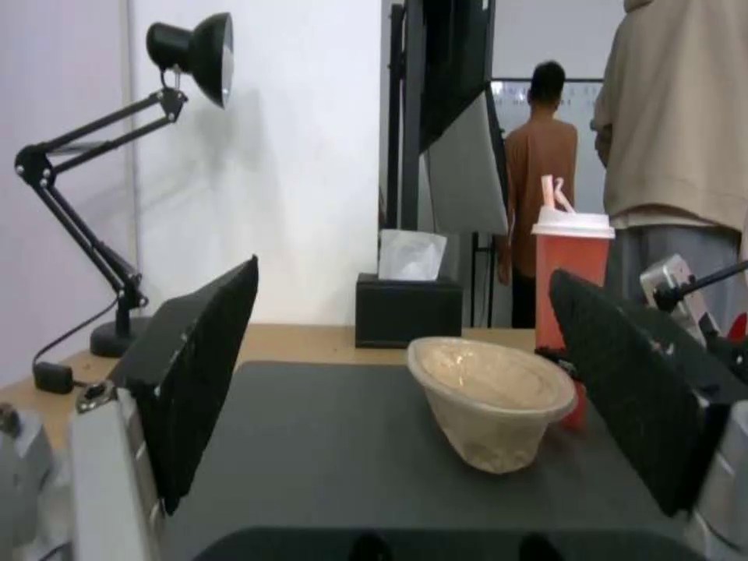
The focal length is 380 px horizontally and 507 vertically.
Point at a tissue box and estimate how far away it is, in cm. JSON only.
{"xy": [398, 312], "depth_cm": 68.8}
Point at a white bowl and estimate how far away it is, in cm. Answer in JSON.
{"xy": [523, 390], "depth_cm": 41.3}
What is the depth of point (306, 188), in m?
0.831
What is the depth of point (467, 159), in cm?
176.9
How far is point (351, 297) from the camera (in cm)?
84.4
